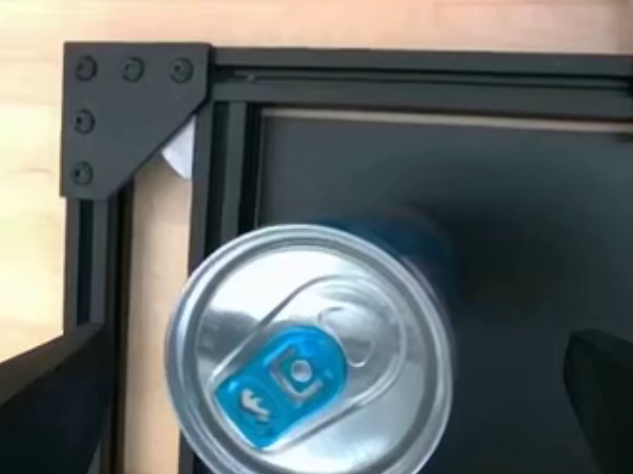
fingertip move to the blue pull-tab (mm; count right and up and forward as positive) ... (-9, -1, -5)
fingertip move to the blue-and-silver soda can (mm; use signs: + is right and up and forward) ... (-6, +6, -3)
